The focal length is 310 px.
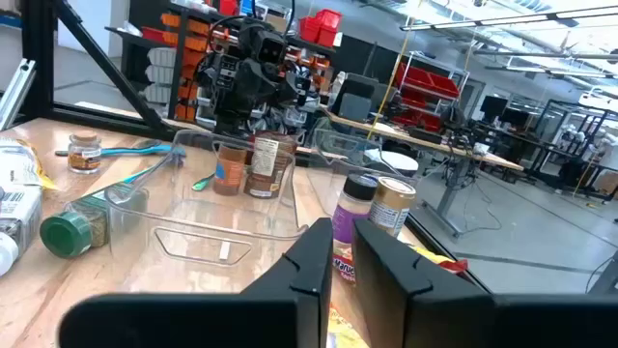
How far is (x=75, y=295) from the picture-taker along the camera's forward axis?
26.9 cm

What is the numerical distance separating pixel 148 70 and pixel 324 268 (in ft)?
9.784

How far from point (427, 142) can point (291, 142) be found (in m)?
2.216

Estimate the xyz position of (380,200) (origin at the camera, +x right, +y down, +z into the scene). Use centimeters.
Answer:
(10.1, 3.5, 44.6)

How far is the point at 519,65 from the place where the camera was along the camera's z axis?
15.992 feet

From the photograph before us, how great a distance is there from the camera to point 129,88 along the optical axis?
634 millimetres

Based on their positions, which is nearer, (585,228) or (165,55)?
(165,55)

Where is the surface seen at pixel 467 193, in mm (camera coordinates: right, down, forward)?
(2155, 246, 4250)

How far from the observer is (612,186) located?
4901 millimetres

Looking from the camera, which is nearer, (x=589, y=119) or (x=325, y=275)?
(x=325, y=275)

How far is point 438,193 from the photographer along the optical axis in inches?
151.20

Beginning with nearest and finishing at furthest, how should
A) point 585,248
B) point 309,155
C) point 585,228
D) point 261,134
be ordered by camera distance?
1. point 261,134
2. point 309,155
3. point 585,248
4. point 585,228

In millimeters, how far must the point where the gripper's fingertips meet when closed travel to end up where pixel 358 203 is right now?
324

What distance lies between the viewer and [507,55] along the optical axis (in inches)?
191.76

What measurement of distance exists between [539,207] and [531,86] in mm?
1909

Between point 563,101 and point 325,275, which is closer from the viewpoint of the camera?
point 325,275

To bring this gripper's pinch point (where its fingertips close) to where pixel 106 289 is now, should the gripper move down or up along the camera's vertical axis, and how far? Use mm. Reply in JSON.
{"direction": "down", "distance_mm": 86}

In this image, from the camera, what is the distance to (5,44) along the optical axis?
3.674 metres

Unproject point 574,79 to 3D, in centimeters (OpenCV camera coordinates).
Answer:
(409.2, -149.1, 478.1)

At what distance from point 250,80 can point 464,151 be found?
8.157 ft

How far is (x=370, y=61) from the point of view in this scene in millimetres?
4965

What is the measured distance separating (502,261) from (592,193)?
3856mm

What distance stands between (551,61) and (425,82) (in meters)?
1.955

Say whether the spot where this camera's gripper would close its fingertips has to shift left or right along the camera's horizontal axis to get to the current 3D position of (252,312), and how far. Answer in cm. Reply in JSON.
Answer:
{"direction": "left", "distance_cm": 1.7}

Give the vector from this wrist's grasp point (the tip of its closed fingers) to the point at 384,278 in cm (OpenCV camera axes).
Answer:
(0.7, 0.5, -3.7)

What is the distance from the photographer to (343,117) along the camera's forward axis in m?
2.401

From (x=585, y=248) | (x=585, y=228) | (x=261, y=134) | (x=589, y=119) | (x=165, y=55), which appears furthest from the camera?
(x=589, y=119)
